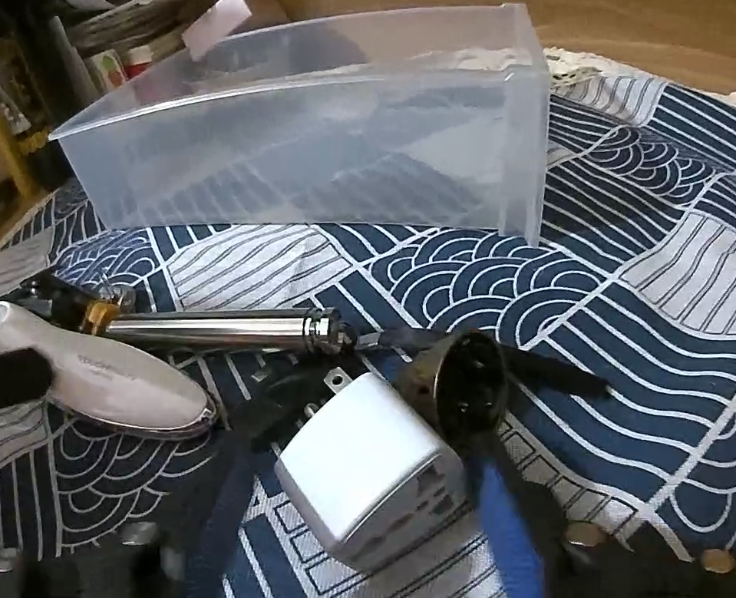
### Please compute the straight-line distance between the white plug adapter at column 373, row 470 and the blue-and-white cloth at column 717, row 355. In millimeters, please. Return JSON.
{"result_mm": 123}

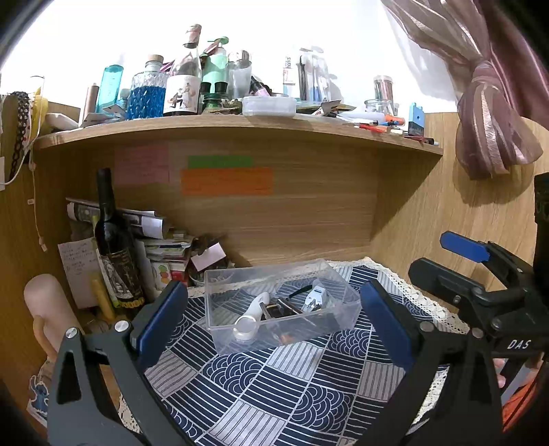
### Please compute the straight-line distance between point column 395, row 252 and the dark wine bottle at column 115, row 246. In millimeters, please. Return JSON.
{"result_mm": 622}

